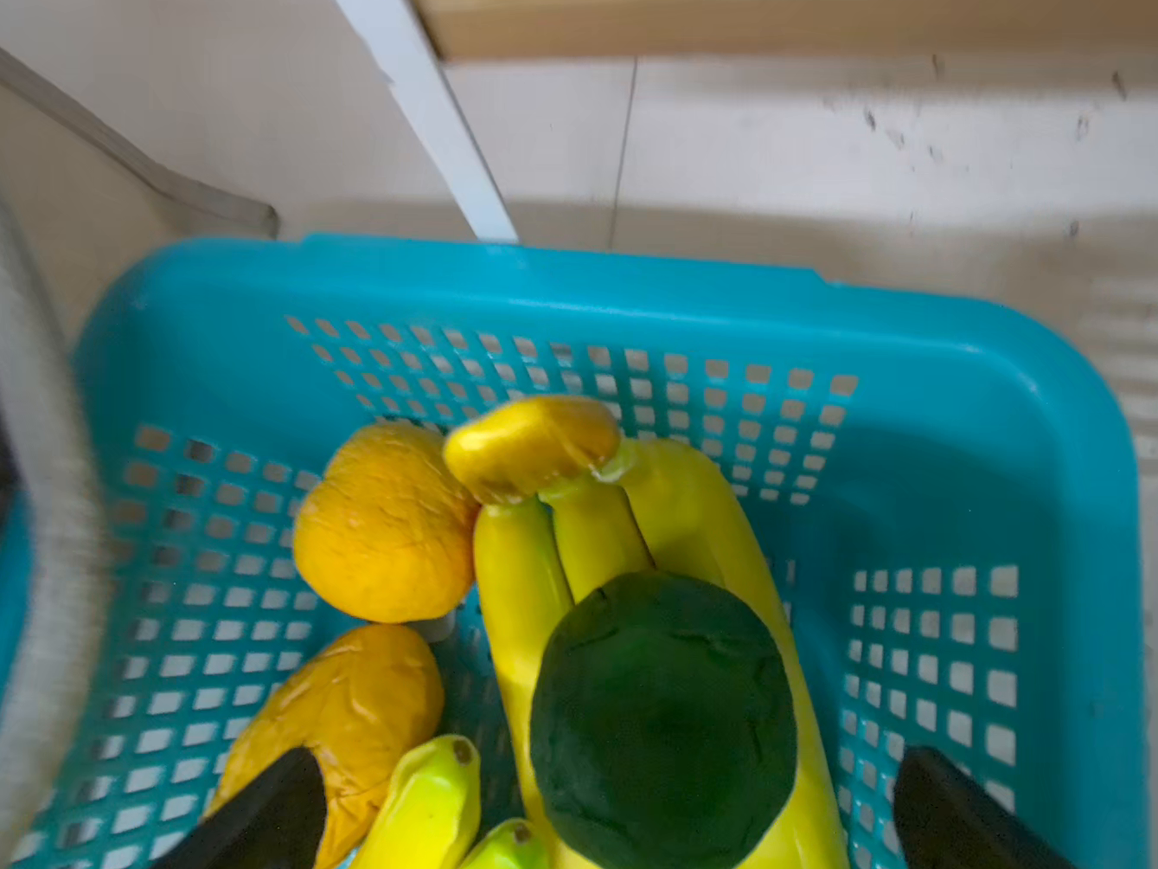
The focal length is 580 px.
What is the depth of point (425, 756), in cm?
16.8
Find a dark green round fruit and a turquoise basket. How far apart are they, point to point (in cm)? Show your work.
Dark green round fruit: pixel (663, 730), depth ≈ 12.9 cm
Turquoise basket: pixel (571, 282), depth ≈ 14.3 cm
Gap across the image ≈ 9.9 cm
Depth gap = 14.3 - 12.9 = 1.4 cm
Total distance = √(gap across the image² + depth gap²) = √(9.9² + 1.4²) = 10.0 cm
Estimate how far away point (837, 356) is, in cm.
13.5
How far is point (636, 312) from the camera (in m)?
0.139
